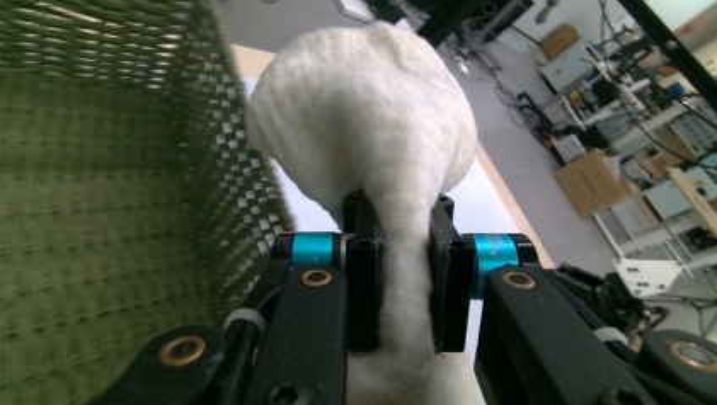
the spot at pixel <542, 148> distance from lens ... 3.32 m
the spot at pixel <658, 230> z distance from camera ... 3.06 m
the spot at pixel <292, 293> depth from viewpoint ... 0.07 m
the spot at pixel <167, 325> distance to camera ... 0.25 m
